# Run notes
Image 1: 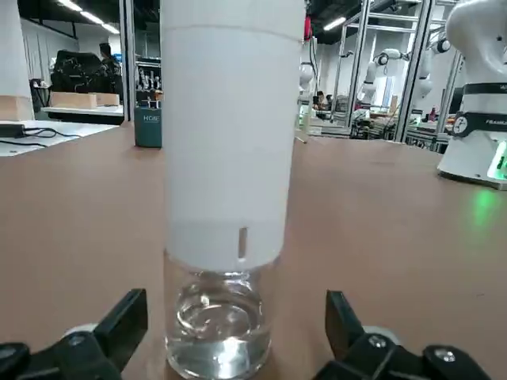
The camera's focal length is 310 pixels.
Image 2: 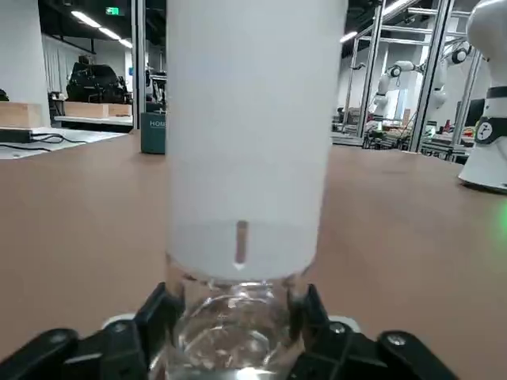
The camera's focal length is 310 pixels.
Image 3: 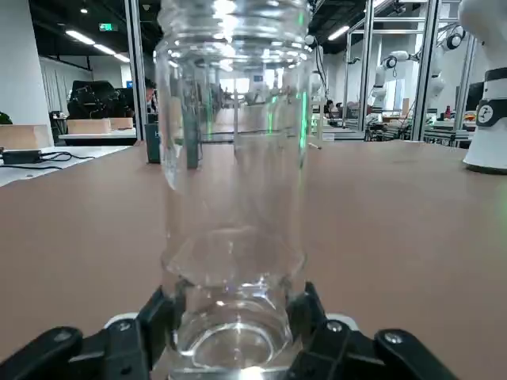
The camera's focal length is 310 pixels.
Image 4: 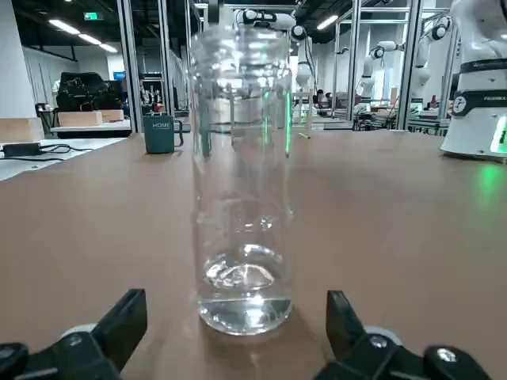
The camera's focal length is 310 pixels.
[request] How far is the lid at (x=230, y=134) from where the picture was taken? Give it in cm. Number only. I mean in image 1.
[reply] 12.1
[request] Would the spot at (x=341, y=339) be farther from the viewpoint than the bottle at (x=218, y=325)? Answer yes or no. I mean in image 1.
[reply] No
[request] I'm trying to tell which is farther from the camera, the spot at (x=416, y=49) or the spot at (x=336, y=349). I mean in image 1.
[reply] spot at (x=416, y=49)
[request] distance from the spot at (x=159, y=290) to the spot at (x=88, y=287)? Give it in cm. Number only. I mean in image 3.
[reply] 13.0
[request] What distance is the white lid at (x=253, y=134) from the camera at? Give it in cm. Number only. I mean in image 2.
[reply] 10.2
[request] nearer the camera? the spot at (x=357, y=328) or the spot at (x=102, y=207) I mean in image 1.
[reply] spot at (x=357, y=328)
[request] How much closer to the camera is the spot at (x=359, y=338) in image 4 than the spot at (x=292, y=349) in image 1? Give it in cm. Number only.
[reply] 8.3
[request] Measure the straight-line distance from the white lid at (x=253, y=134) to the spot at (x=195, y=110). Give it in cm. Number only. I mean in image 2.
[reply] 2.2
